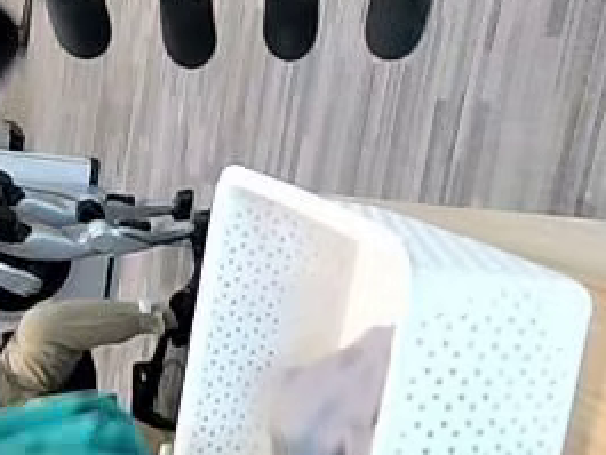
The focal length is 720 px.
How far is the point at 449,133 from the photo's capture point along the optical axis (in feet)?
3.761

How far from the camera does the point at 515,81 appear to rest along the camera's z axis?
3.373 ft

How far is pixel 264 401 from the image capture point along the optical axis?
1.831 ft

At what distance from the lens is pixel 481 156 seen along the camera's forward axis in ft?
3.561

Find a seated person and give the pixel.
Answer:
[28, 348]

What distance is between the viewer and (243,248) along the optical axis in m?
0.507

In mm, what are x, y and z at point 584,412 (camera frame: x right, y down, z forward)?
(138, 91, 392)

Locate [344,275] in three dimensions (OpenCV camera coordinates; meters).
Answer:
(0.031, 0.037, 0.577)

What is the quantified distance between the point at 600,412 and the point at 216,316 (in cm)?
24.2

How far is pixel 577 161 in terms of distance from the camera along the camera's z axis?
36.89 inches

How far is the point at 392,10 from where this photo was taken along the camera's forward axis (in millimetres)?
201

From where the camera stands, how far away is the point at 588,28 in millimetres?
920

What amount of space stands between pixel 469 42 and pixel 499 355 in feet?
2.791
